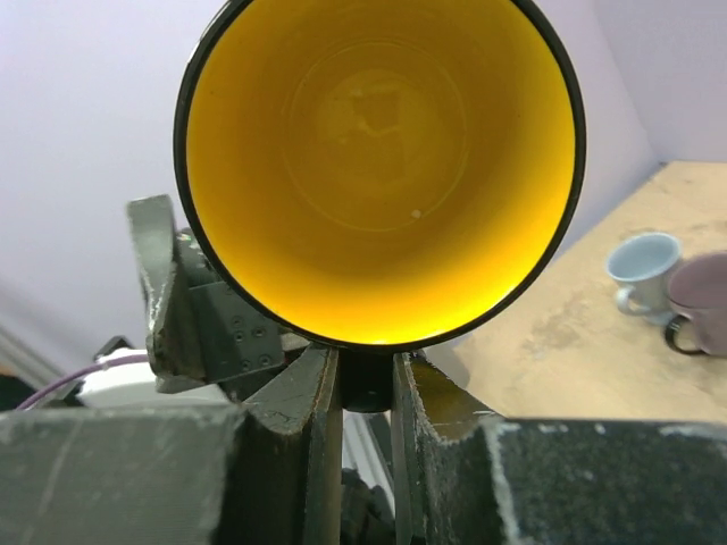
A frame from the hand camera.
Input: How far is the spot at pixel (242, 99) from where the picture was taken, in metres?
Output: That's 0.110 metres.
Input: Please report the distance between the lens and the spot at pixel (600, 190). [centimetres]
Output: 83.4 centimetres or so.
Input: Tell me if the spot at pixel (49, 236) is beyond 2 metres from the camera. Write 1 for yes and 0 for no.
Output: 0
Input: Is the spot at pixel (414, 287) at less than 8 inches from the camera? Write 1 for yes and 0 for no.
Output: 1
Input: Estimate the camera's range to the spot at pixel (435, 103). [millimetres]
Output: The spot at pixel (435, 103) sits about 130 millimetres away.
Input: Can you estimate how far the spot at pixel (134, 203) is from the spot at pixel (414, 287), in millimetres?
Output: Best guess: 177 millimetres.
